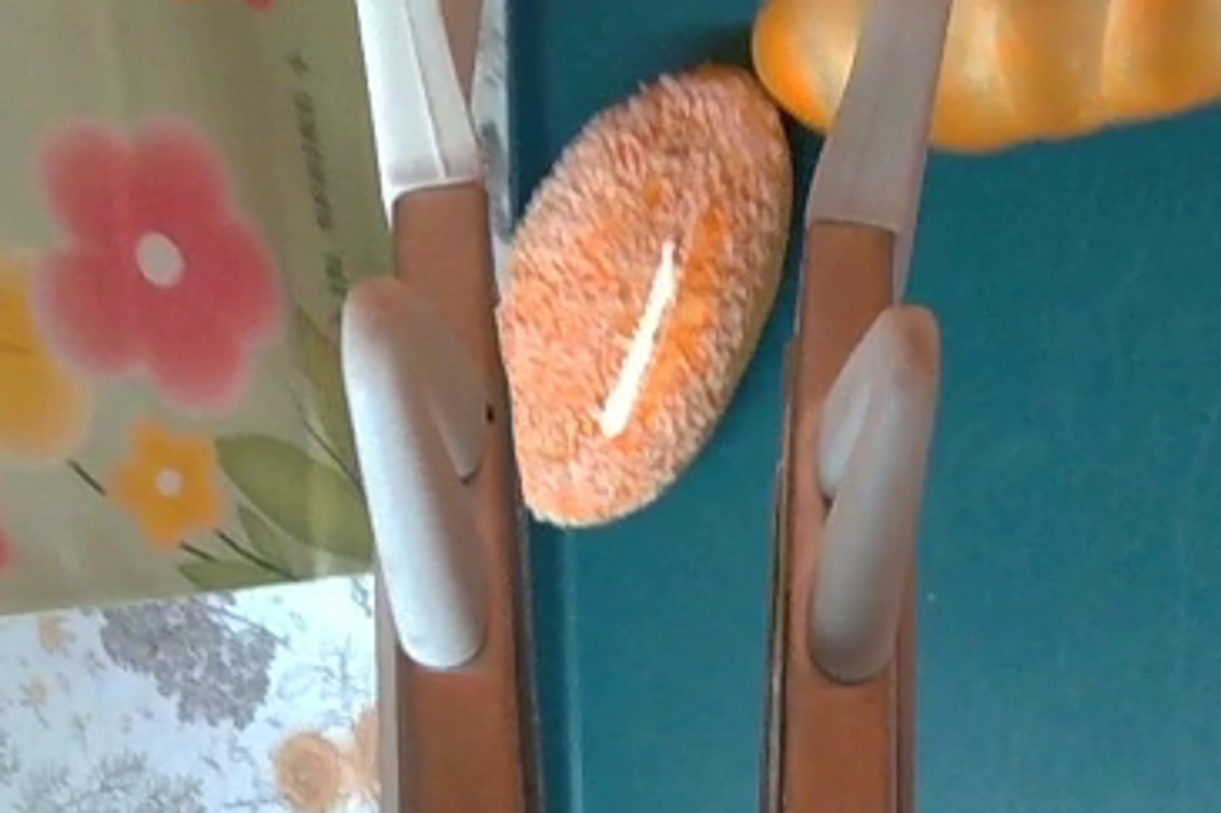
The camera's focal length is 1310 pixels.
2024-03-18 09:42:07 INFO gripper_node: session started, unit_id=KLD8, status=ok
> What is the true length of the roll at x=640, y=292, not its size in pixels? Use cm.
about 11.6 cm
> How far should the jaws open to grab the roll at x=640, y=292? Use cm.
about 6.0 cm
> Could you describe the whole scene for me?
Two brown and pale grey gripper fingers reach in on either side of an oval, orange-brown item with a rough surface and a white stripe, which looks like a toy bread roll. It lies on a teal surface, with a shiny golden, ridged item partly visible at the top. On the left are a greenish sheet printed with pink and yellow flowers and a pale floral-patterned surface.
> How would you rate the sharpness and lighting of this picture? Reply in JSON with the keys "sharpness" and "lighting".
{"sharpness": "somewhat soft", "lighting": "bright enough to see everything clearly"}
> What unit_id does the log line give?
The log line gives the unit_id as KLD8.
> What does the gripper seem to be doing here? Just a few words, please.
Reaching to grasp a bread-like item
